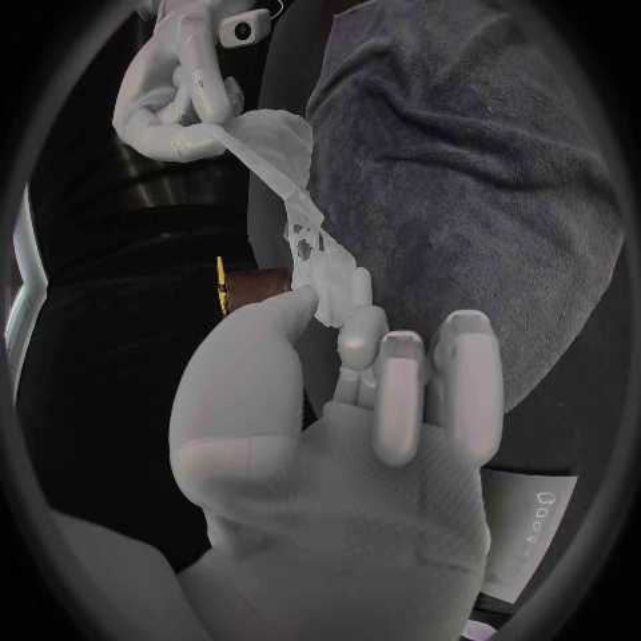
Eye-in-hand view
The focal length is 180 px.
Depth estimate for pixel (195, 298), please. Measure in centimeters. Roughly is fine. Somewhere near 78 cm.
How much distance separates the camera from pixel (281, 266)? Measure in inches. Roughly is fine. Close to 13 in.
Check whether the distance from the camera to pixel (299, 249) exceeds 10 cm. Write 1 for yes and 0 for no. 1
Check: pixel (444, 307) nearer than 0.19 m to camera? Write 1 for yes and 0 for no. 1
